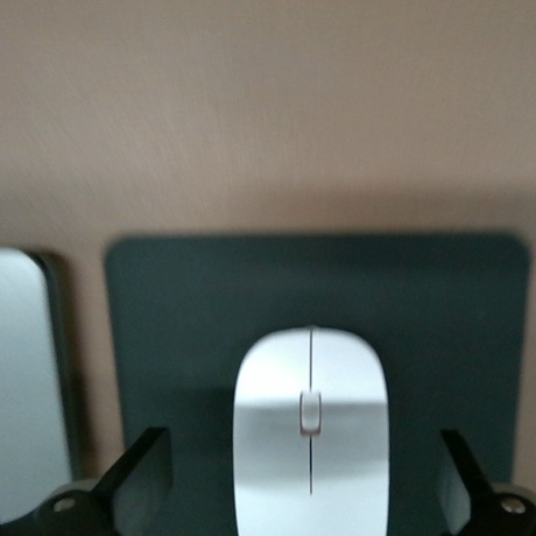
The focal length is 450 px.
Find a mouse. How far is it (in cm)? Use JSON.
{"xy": [311, 393], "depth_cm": 16.8}
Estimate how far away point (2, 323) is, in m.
0.163
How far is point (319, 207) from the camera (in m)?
0.169
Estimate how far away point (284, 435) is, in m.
0.168
